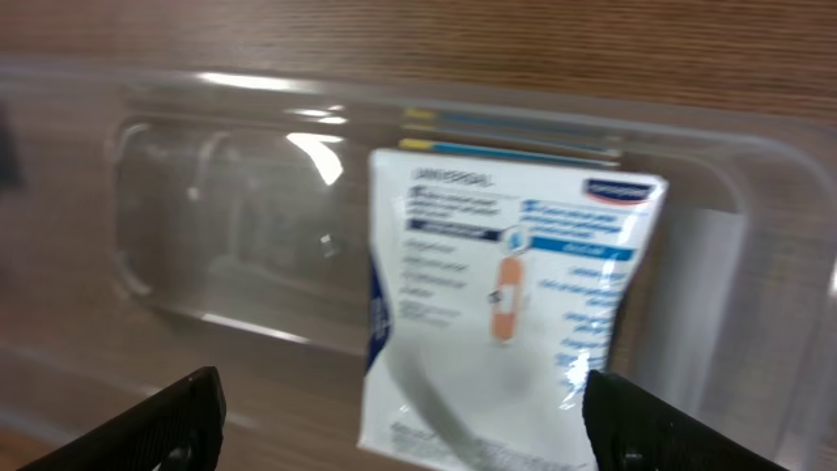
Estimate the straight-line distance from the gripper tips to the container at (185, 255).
roughly 199 millimetres
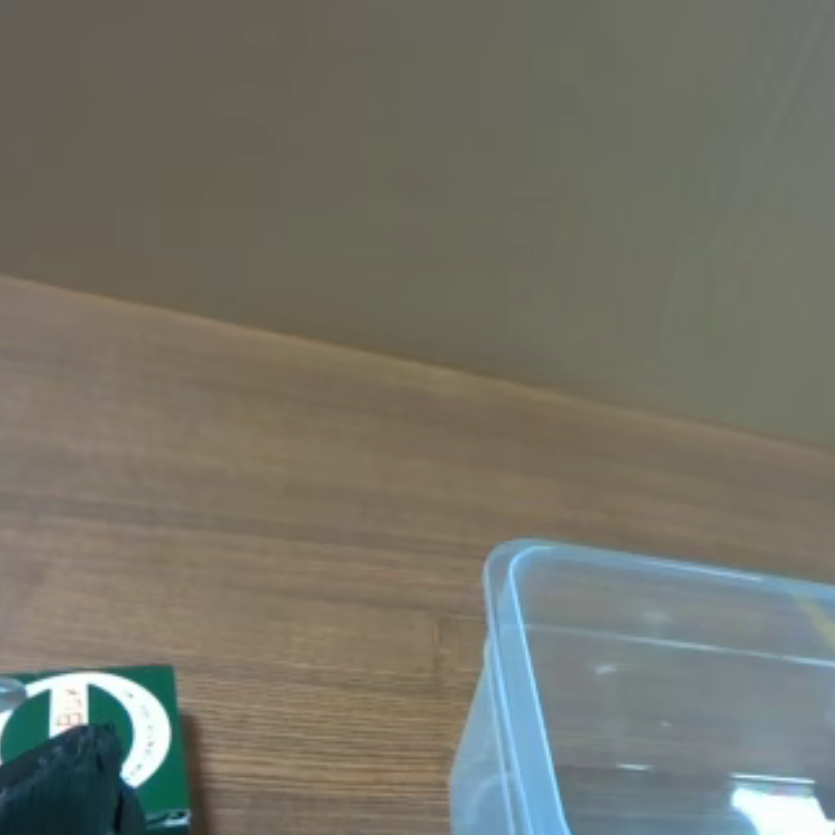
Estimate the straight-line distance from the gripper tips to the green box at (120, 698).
roughly 218 millimetres
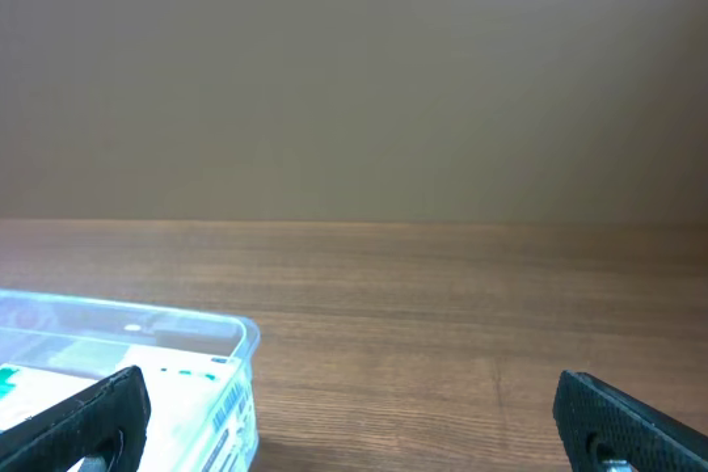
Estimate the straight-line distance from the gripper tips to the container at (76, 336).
roughly 295 millimetres
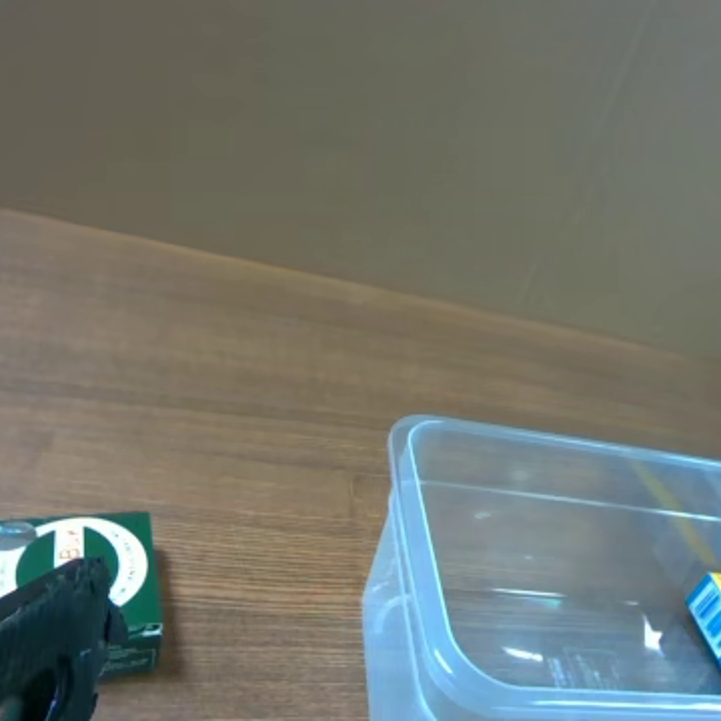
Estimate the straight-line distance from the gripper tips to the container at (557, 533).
roughly 249 millimetres
